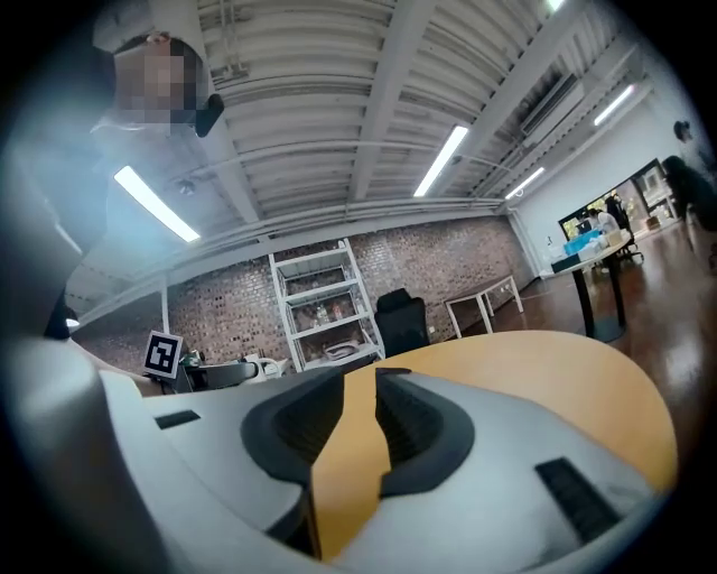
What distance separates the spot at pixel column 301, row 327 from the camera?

About 2.24 metres.

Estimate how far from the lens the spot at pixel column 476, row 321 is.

About 2.82 metres.

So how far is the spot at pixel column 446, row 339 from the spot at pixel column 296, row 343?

About 2.36 metres.

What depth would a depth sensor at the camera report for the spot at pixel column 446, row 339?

About 2.62 metres.

